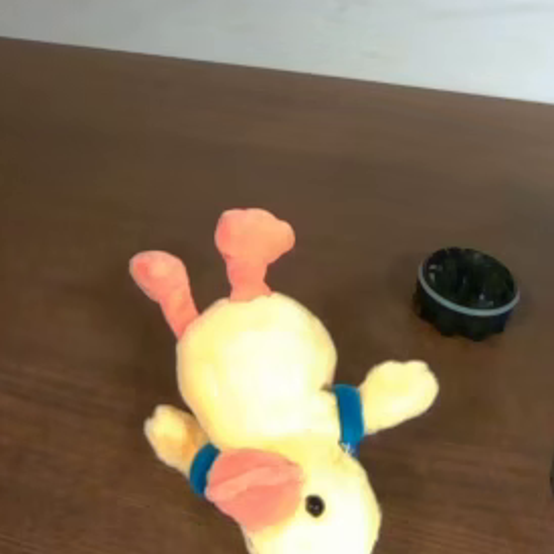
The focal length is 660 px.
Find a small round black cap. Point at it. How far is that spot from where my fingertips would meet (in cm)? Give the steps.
Where the fingertips would meet: at (243, 444), depth ≈ 9.5 cm
Small round black cap: at (464, 300), depth ≈ 35.2 cm
Forward = object depth - fingertip depth = 35.2 - 9.5 = 25.7 cm
Right of the fingertips ≈ 11.5 cm
Down from the fingertips ≈ 1.4 cm
Straight-line distance = sqrt(forward^2 + right^2 + down^2) = sqrt(25.7^2 + 11.5^2 + 1.4^2) = 28.2 cm
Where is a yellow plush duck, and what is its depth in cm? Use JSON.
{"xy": [261, 449], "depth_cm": 23.7}
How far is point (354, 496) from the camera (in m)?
0.228
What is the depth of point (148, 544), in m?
0.251
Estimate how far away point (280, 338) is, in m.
0.261
